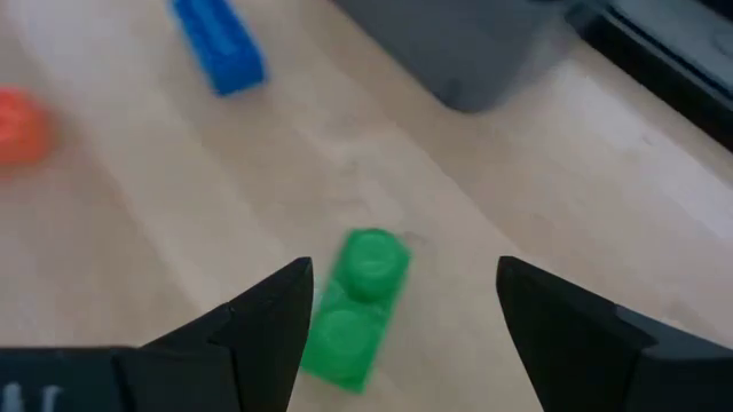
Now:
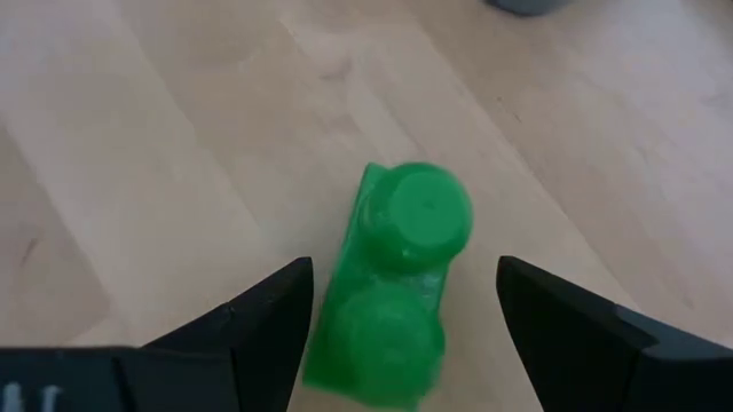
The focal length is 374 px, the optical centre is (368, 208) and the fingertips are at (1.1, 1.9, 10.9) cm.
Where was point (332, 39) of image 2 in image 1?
[342, 147]
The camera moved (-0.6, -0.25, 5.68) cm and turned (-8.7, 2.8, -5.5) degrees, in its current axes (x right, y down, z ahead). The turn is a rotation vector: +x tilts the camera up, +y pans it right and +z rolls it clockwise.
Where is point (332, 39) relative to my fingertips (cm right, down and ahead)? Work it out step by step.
In image 1: (342, 147)
Lens distortion: small
Corrected for the turn = (342, 147) rotated by (8.7, -2.8, 5.5) degrees = (331, 83)
Parallax in y = 83 - 39 = 44 px
Pixels from centre = 83 - 208 = -125 px
Depth = (focal length * move down - pixels from centre * move ahead) / parallax = (374 * (-0.25) - (-125) * 5.68) / 44 = (-93.5 - (-710)) / 44 = 616.5 / 44 = 14.0 cm
Right of the camera = (x - centre x) * depth / focal length = (332 - 368) * 14.0 / 374 = -1.3 cm
Down from the camera = (y - centre y) * depth / focal length = (39 - 208) * 14.0 / 374 = -6.3 cm
Offset = (right, down, depth) - fingertips = (-1.3, -6.3, 14.0) - (1.1, 1.9, 10.9) = (-2.4, -8.2, 3.1) cm
Between the fingers? no
